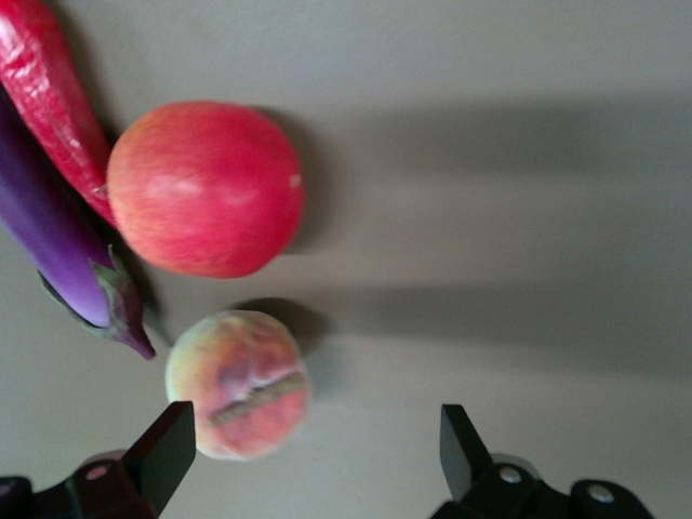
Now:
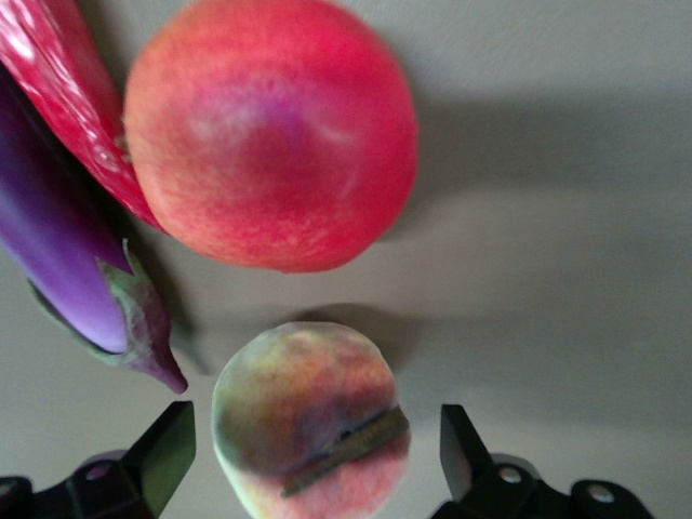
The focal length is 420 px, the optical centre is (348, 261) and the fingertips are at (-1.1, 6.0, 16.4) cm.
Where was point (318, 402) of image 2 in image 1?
[237, 365]
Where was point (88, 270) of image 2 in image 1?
[82, 267]
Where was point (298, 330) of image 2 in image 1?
[230, 316]
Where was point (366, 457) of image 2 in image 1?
[270, 405]
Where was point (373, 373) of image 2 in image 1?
[279, 347]
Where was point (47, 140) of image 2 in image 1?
[55, 176]
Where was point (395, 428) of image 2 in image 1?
[293, 386]
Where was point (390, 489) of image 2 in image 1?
[289, 429]
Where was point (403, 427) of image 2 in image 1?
[301, 386]
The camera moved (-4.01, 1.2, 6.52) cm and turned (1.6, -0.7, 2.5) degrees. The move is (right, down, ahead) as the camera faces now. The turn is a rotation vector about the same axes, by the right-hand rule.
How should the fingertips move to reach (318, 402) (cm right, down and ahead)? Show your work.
Match in image 1: (237, 365)
Lens distortion: small
With the camera's turn undone = (237, 365) rotated by (-1.6, 0.7, -2.5) degrees = (247, 382)
Parallax in x = 247 - 318 = -71 px
Pixels from centre = 247 - 348 = -101 px
Depth = (focal length · move right - pixels from centre · move ahead) / parallax = (420 · (-4.01) - (-101) · 6.52) / (-71) = (-1684.2 - (-658.52)) / (-71) = -1025.68 / (-71) = 14.4 cm
Right of the camera = (x - centre x) · depth / focal length = (318 - 348) · 14.4 / 420 = -1.0 cm
Down from the camera = (y - centre y) · depth / focal length = (402 - 261) · 14.4 / 420 = 4.8 cm
From the fingertips = (right, down, depth) - fingertips = (-1.0, 4.8, 14.4) - (-1.1, 6.0, 16.4) = (0.1, -1.2, -2.0) cm
Between the fingers? maybe
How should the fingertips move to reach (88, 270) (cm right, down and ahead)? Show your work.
Match in image 1: (82, 267)
Lens distortion: small
With the camera's turn undone = (82, 267) rotated by (-1.6, 0.7, -2.5) degrees = (90, 290)
Parallax in y = 290 - 270 = 20 px
Pixels from centre = 290 - 261 = 29 px
Depth = (focal length · move down - pixels from centre · move ahead) / parallax = (420 · 1.2 - 29 · 6.52) / 20 = (504 - 189.08) / 20 = 314.92 / 20 = 15.7 cm
Right of the camera = (x - centre x) · depth / focal length = (88 - 348) · 15.7 / 420 = -9.7 cm
Down from the camera = (y - centre y) · depth / focal length = (270 - 261) · 15.7 / 420 = 0.3 cm
From the fingertips = (right, down, depth) - fingertips = (-9.7, 0.3, 15.7) - (-1.1, 6.0, 16.4) = (-8.6, -5.7, -0.7) cm
Between the fingers? no
